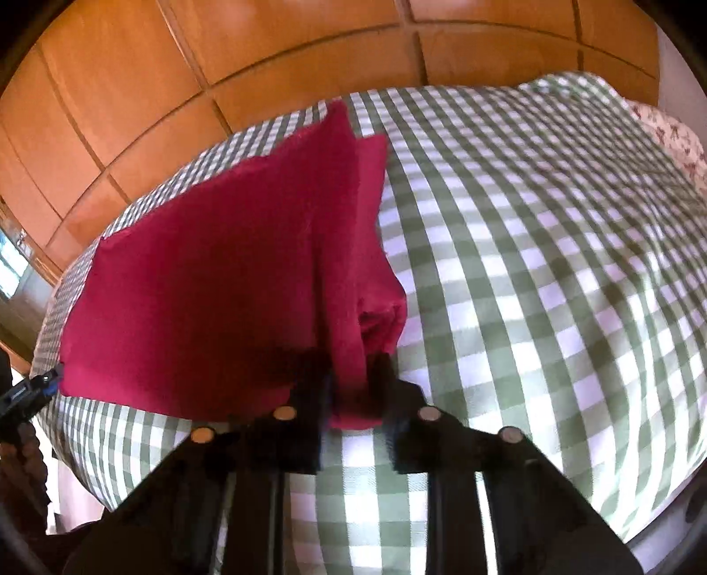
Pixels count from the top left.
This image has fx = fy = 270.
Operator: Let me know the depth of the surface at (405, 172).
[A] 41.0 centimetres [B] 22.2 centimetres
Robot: B
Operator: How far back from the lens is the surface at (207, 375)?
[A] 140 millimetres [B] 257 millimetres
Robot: A
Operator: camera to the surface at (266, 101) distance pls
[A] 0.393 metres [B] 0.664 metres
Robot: A
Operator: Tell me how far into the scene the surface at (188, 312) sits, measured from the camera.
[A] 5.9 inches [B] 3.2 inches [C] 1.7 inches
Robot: A
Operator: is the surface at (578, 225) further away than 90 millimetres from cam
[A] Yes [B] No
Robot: A
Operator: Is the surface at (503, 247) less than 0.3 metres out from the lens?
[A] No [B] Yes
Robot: B
